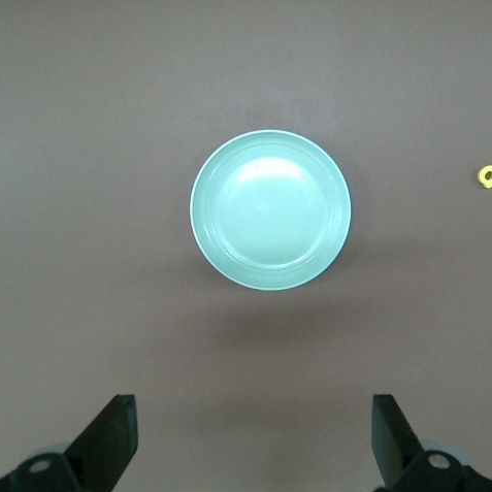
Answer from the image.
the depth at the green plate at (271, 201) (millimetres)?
~510 millimetres

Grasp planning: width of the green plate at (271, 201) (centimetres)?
~19.7 centimetres

